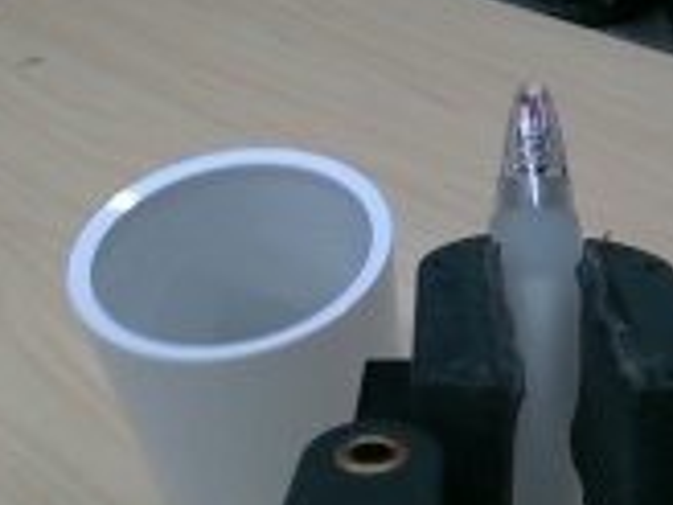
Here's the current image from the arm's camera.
Out of point [638, 445] and point [465, 137], closest to the camera is point [638, 445].
From the lens, point [219, 96] is about 495 millimetres away.
A straight line from point [219, 96] to point [621, 219] would be 230 millimetres long.
The photo places point [318, 379] at a depth of 224 millimetres.
Point [34, 457] is at a depth of 321 millimetres.
The estimated depth of point [149, 71] from the camera is 524 millimetres.
The z-distance from the camera to point [621, 219] is 378 millimetres.
